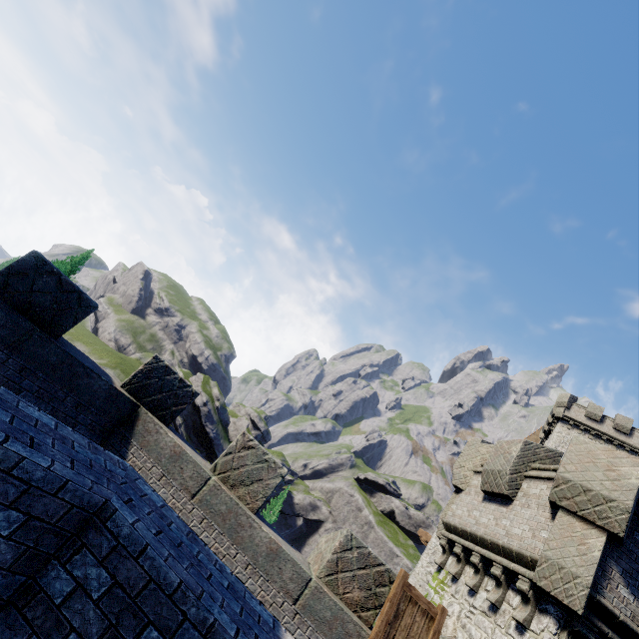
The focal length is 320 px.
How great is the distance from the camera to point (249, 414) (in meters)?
69.7

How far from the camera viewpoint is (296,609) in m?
5.82

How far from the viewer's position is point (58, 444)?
2.90 meters

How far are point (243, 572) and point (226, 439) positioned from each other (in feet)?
187

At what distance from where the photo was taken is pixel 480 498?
10.7 meters

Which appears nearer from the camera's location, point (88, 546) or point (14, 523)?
point (14, 523)

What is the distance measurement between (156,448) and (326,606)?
443cm

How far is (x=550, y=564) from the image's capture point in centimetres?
703

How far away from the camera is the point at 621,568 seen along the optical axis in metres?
6.85

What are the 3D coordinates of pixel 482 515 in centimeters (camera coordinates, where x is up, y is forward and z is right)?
(-615, 1001, 511)

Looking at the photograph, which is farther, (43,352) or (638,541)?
(638,541)

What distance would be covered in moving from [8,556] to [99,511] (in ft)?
1.94

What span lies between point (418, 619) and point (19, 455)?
705 centimetres

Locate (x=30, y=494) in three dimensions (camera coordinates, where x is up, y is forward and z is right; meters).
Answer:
(-1.36, 2.48, -2.24)

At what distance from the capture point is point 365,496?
65938 millimetres

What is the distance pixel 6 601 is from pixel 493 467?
1150 centimetres

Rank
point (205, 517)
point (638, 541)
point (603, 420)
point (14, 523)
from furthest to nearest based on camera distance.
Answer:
point (603, 420) > point (638, 541) > point (205, 517) > point (14, 523)

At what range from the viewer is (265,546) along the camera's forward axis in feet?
20.1

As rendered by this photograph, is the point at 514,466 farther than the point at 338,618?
Yes

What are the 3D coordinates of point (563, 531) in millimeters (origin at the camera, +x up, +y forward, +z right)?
(-4840, 7289, 5569)

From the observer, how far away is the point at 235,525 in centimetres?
621

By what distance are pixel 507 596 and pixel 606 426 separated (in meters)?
38.8

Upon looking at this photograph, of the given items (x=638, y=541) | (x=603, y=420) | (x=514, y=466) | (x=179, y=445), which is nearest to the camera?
(x=179, y=445)
